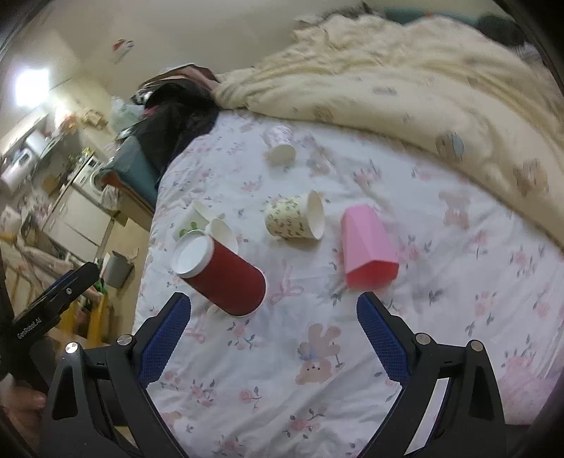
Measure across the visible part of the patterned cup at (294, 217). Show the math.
Physical size ≈ 6.1 cm
Endpoints: (294, 239), (296, 196)
Size in pixels = sqrt((296 - 294)^2 + (239 - 196)^2) = 43 px
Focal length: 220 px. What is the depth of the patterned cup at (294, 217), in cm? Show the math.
Depth = focal length * physical size / size in pixels = 220 * 6.1 / 43 = 31.2 cm
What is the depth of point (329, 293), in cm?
26.9
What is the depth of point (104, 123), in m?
2.140
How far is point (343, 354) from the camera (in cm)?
21.3
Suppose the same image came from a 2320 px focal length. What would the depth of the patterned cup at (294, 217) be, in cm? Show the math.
Depth = focal length * physical size / size in pixels = 2320 * 6.1 / 43 = 329.1 cm
